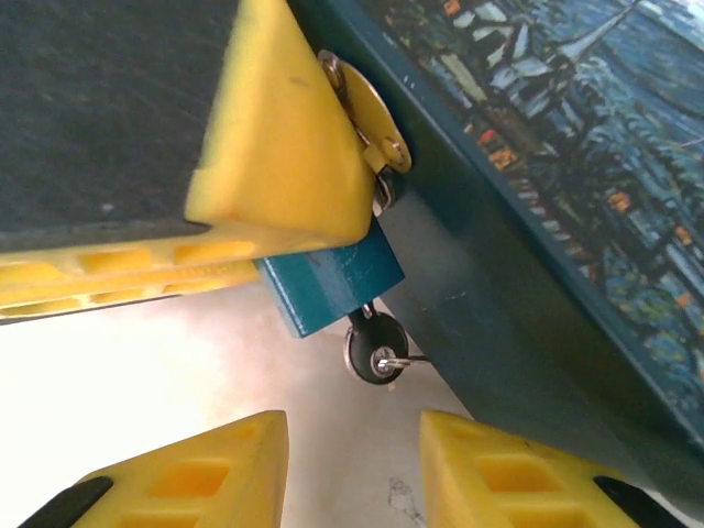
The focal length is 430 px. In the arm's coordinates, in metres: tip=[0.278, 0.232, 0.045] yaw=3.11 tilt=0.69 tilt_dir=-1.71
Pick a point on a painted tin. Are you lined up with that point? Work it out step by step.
Painted tin: at (572, 165)
Going straight down, the gripper lands at: (343, 415)
Error right in the image ~ 0.030 m
Error up in the image ~ 0.043 m
Image right, in the arm's axes = (cos(yaw), sin(yaw)) = (cos(3.11), sin(3.11)) = (-1.000, 0.032)
Image up, in the arm's axes = (-sin(yaw), cos(yaw)) = (-0.032, -1.000)
Move = error right * image right + error up * image up = 0.030 * (-1.000, 0.032) + 0.043 * (-0.032, -1.000) = (-0.031, -0.042) m
Target = tip + move = (0.278, 0.232) + (-0.031, -0.042) = (0.247, 0.190) m
Length of the move = sqrt((-0.031)**2 + (-0.042)**2) = 0.052 m
Lined up (within 0.02 m)? 0.052 >= 0.02, so no
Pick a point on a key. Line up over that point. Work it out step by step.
Key: at (374, 350)
Going straight down, the gripper lands at: (343, 415)
Error right in the image ~ 0.003 m
Error up in the image ~ 0.017 m
Image right, in the arm's axes = (cos(yaw), sin(yaw)) = (cos(3.11), sin(3.11)) = (-1.000, 0.032)
Image up, in the arm's axes = (-sin(yaw), cos(yaw)) = (-0.032, -1.000)
Move = error right * image right + error up * image up = 0.003 * (-1.000, 0.032) + 0.017 * (-0.032, -1.000) = (-0.004, -0.017) m
Target = tip + move = (0.278, 0.232) + (-0.004, -0.017) = (0.274, 0.215) m
Length of the move = sqrt((-0.004)**2 + (-0.017)**2) = 0.017 m
Lined up before moving (within 0.02 m)? 0.017 < 0.02, so yes
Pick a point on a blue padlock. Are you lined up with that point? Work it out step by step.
Blue padlock: at (331, 288)
Going straight down, the gripper lands at: (343, 415)
Error right in the image ~ -0.006 m
Error up in the image ~ 0.028 m
Image right, in the arm's axes = (cos(yaw), sin(yaw)) = (cos(3.11), sin(3.11)) = (-1.000, 0.032)
Image up, in the arm's axes = (-sin(yaw), cos(yaw)) = (-0.032, -1.000)
Move = error right * image right + error up * image up = -0.006 * (-1.000, 0.032) + 0.028 * (-0.032, -1.000) = (0.005, -0.028) m
Target = tip + move = (0.278, 0.232) + (0.005, -0.028) = (0.283, 0.204) m
Length of the move = sqrt(0.005**2 + (-0.028)**2) = 0.028 m
Lined up (within 0.02 m)? 0.028 >= 0.02, so no
